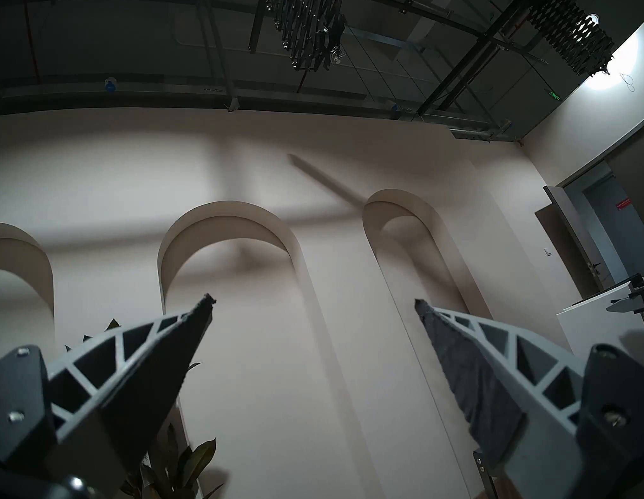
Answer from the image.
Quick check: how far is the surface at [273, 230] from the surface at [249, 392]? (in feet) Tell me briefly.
Somewhere around 3.2 feet.
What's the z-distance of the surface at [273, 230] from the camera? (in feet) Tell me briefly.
It's roughly 6.7 feet from the lens.
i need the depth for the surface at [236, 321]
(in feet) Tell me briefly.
That's 5.7 feet.
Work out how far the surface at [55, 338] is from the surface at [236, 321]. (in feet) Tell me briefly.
About 2.9 feet apart.
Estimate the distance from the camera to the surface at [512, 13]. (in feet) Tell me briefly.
Roughly 5.8 feet from the viewpoint.
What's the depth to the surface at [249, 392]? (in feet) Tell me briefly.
5.2 feet.
